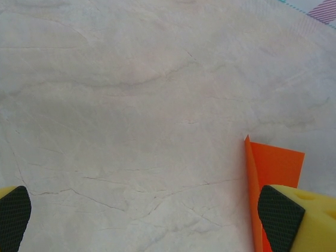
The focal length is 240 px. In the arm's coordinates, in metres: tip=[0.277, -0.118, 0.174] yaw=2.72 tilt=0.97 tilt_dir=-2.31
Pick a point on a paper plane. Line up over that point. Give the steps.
Paper plane: at (273, 165)
Spot straight below the gripper: (72, 211)
Offset right in the image ≈ 0.269 m
Offset up in the image ≈ 0.062 m
Image right, in the arm's axes = (cos(yaw), sin(yaw)) = (cos(2.72), sin(2.72)) = (-0.912, 0.409)
Image up, in the arm's axes = (-sin(yaw), cos(yaw)) = (-0.409, -0.912)
Move = offset right × image right + offset up × image up = 0.269 × (-0.912, 0.409) + 0.062 × (-0.409, -0.912) = (-0.271, 0.053) m
Target = tip + move = (0.277, -0.118) + (-0.271, 0.053) = (0.006, -0.065) m
Length of the move = √((-0.271)² + 0.053²) = 0.276 m
Lined up before moving (within 0.02 m)? 0.276 ≥ 0.02, so no
